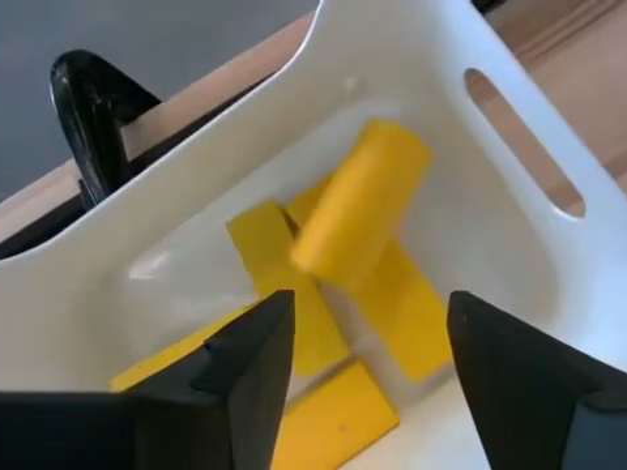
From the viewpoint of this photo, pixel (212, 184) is 177 millimeters away.
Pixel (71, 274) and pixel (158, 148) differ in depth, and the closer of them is pixel (71, 274).
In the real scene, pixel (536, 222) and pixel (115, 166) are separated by 182 millimeters, point to point.
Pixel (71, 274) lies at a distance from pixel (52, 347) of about 29 millimeters.
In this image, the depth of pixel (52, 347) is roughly 165 millimeters.
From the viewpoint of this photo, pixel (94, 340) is 183 millimeters away.
